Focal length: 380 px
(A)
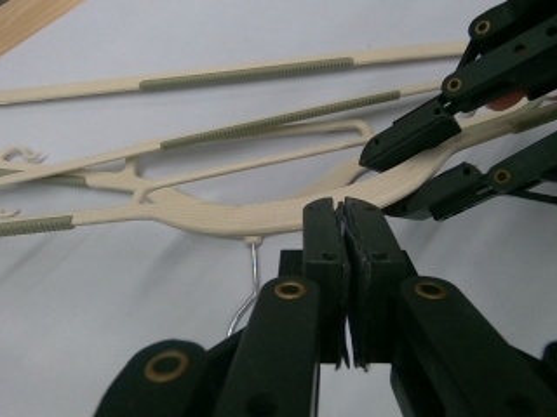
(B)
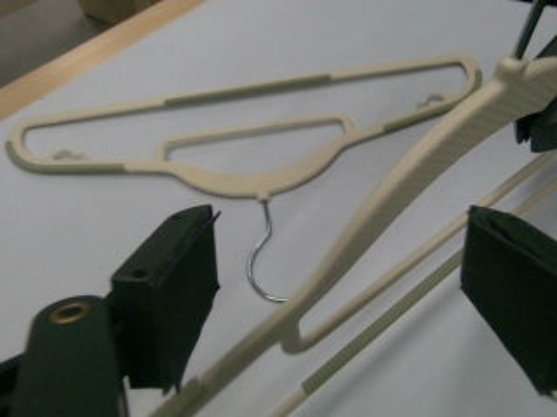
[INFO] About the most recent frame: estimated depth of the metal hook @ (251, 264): 23.5 cm
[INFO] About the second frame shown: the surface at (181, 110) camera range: 33.8 cm
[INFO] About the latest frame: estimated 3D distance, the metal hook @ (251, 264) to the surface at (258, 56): 23.7 cm
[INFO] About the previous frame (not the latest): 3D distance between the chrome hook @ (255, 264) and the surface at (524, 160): 13.6 cm
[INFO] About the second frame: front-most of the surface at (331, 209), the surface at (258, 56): the surface at (331, 209)
